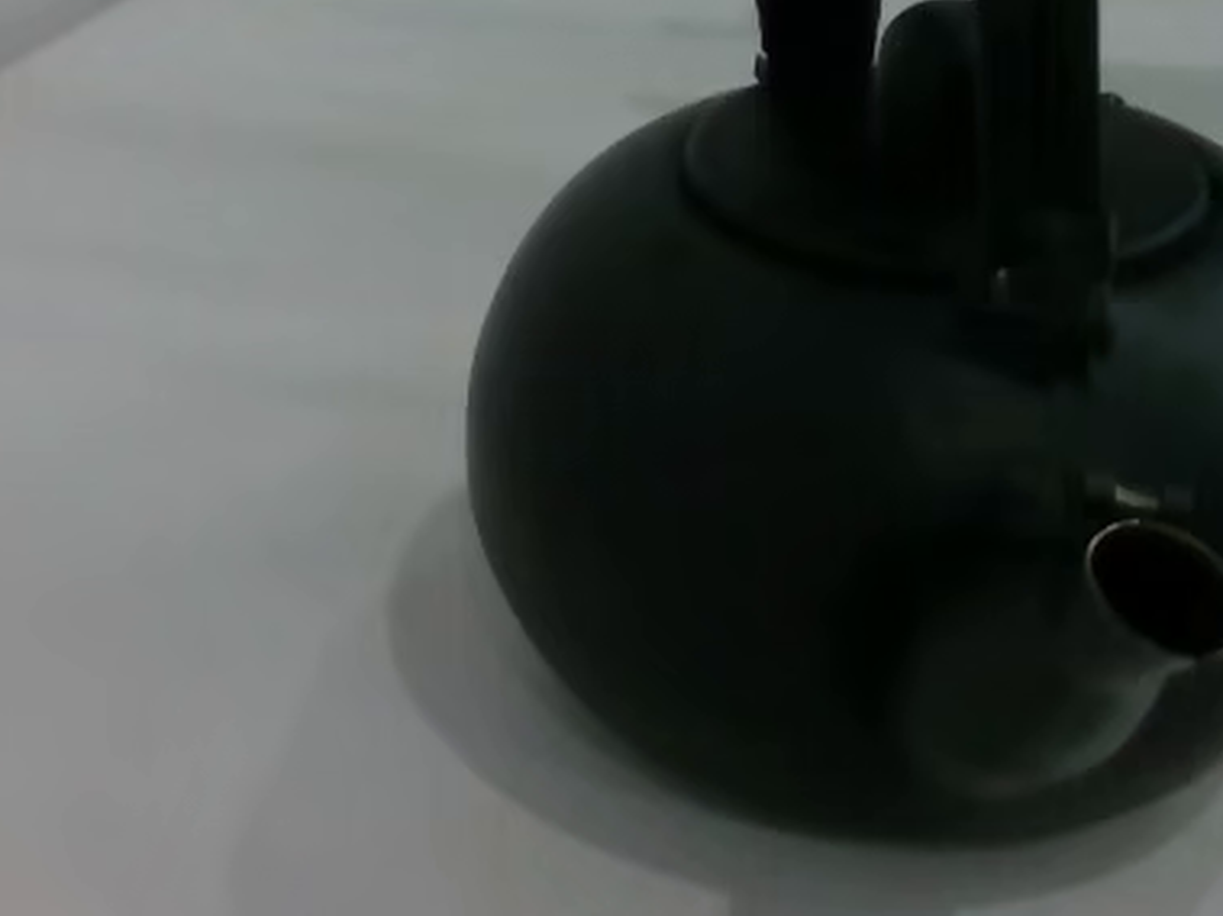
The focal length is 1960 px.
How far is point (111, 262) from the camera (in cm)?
45.7
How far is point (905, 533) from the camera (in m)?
0.236
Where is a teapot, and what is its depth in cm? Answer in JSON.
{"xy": [940, 495], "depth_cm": 23.4}
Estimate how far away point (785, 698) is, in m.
0.254
